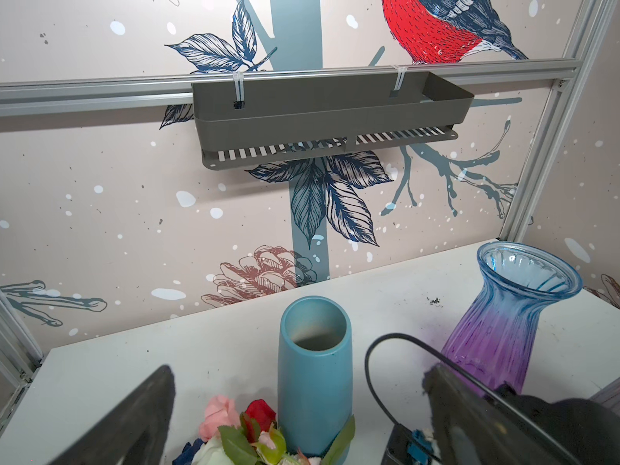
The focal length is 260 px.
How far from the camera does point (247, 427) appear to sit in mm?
338

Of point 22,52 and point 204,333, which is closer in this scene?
point 22,52

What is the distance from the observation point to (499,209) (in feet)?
2.524

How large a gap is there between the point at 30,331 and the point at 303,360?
584 millimetres

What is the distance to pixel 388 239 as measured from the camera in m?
0.691

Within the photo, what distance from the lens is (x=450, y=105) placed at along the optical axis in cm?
38.5

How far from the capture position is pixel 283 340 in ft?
0.830

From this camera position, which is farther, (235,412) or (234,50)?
(234,50)

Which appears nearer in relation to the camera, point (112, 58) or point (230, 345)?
point (112, 58)

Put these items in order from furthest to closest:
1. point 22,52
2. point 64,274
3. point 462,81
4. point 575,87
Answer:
point 575,87
point 462,81
point 64,274
point 22,52

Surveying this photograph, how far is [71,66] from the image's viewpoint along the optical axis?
0.346 meters

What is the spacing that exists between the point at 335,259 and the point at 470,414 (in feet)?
1.928

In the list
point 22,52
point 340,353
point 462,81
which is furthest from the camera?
point 462,81

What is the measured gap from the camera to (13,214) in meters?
0.395

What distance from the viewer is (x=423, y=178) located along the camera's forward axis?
2.113 feet

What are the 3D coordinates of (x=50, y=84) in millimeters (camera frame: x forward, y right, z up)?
(326, -343, 183)

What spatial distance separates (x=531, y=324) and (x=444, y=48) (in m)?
0.480

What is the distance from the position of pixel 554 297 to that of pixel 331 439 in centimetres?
28.1

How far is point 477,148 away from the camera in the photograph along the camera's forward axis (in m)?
0.653

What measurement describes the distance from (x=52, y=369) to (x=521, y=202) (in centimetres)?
114.2

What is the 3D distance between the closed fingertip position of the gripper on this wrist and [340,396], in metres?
0.210

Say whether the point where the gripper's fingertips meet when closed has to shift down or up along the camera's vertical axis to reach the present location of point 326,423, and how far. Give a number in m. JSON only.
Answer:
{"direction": "down", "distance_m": 0.139}

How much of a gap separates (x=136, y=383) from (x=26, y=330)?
9.96 inches

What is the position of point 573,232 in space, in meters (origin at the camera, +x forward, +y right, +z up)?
(0.668, 0.643, 0.001)

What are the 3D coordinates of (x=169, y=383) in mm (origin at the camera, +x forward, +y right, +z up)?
(91, -49, -49)

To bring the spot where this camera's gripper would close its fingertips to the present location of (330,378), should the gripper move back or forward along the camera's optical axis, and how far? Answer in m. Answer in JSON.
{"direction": "forward", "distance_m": 0.157}

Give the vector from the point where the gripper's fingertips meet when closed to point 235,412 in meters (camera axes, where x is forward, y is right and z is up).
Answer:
(0.243, -0.092, -0.168)
